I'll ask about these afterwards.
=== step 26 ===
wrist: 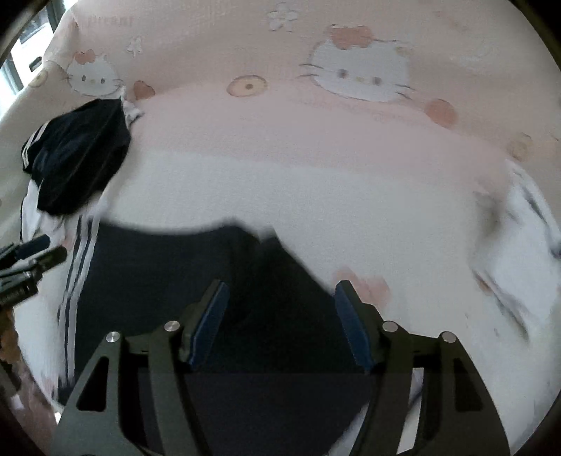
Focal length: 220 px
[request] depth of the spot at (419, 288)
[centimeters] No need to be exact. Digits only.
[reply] 16
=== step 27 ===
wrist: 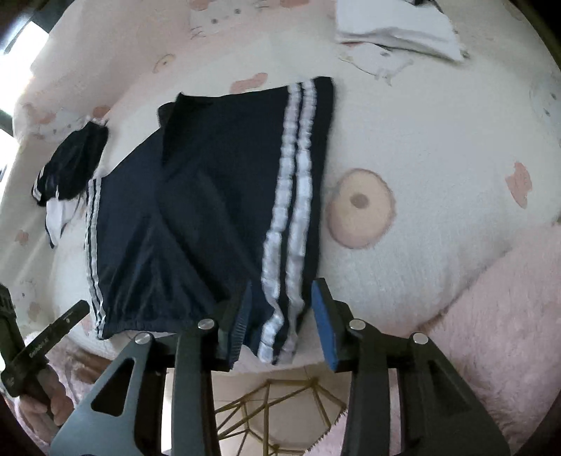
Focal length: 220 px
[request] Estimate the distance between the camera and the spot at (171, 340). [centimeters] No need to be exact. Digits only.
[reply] 7
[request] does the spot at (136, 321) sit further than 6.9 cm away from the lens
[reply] yes
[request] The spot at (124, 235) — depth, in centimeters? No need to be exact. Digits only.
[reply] 20
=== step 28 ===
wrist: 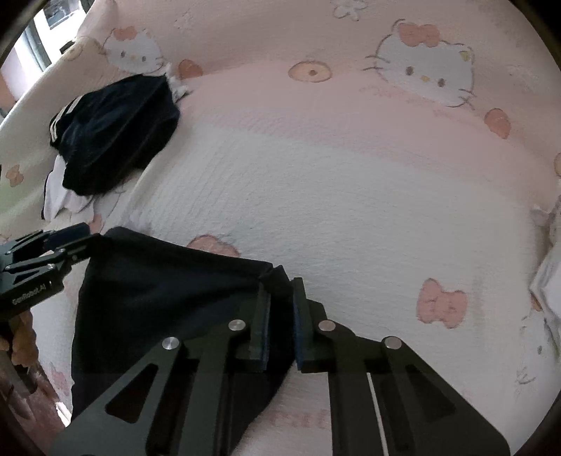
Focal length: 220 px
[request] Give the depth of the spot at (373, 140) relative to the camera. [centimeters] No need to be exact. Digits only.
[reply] 23
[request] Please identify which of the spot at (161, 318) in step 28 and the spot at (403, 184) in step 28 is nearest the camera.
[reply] spot at (161, 318) in step 28
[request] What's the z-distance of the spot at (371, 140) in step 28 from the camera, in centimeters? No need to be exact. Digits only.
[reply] 23
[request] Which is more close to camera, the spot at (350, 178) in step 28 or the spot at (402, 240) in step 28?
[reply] spot at (402, 240) in step 28
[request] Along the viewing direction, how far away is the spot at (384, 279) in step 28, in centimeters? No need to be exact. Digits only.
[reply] 17
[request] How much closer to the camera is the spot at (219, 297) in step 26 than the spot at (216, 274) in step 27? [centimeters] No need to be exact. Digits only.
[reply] 6
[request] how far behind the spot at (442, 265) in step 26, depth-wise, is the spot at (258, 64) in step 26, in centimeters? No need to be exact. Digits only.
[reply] 15
